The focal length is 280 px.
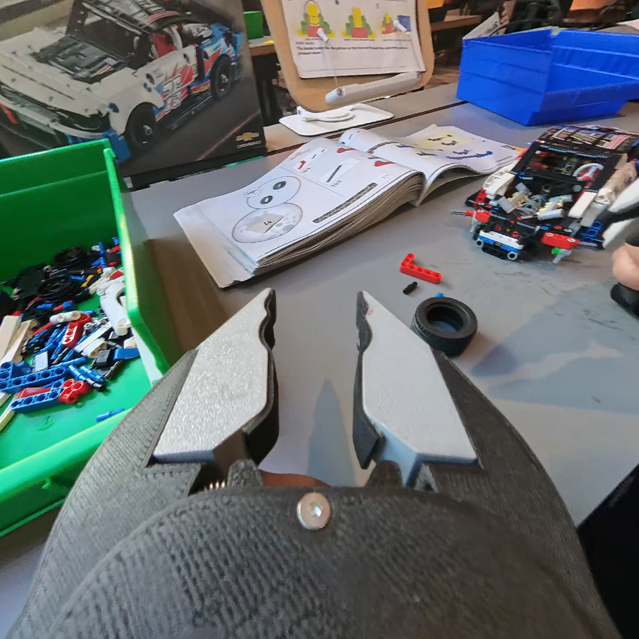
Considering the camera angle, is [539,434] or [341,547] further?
[539,434]

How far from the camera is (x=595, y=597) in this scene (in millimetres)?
44

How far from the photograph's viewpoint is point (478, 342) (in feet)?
0.692

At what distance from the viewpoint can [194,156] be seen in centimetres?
49.4

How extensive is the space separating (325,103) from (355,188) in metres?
0.276

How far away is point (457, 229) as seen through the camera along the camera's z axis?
0.311 m

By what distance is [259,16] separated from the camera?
1.596 metres

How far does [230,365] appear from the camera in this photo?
0.283 ft

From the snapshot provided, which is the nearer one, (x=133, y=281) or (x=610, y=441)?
(x=133, y=281)

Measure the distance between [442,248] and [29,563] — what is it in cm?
37.2

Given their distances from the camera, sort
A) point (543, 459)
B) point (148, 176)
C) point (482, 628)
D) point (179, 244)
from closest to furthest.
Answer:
point (482, 628) → point (543, 459) → point (179, 244) → point (148, 176)

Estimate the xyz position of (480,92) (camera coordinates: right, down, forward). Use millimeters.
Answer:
(351, -498, 604)

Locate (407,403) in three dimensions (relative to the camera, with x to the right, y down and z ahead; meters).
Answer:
(0.024, 0.023, 0.075)

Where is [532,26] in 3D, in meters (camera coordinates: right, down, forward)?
(1.825, -2.513, 2.370)

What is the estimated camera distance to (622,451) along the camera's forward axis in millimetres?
158

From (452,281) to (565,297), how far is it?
0.089 meters

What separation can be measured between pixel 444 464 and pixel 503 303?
0.725 feet

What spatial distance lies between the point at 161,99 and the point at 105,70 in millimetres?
70

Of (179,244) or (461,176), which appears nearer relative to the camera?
(179,244)

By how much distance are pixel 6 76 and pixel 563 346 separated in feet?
2.248

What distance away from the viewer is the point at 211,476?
0.207ft

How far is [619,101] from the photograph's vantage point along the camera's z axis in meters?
0.500

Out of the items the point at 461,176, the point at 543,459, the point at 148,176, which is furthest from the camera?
the point at 148,176
